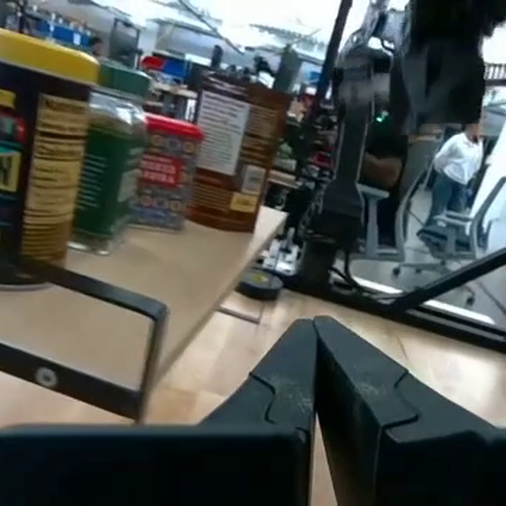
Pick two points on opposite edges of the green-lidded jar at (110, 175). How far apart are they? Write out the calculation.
True size ≈ 10.9 cm
Opposite edges: (99, 254), (126, 67)
Size in the image = sqrt((126 - 99)^2 + (254 - 67)^2) = 189 px
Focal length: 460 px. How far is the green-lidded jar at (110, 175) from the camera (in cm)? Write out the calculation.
Distance = focal length * true size / size in the image = 460 * 10.9 / 189 = 26.5 cm
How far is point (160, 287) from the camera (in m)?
0.26
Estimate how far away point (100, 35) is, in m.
4.80
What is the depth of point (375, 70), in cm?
40.0
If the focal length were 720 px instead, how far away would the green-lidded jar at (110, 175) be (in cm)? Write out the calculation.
Distance = focal length * true size / size in the image = 720 * 10.9 / 189 = 41.5 cm
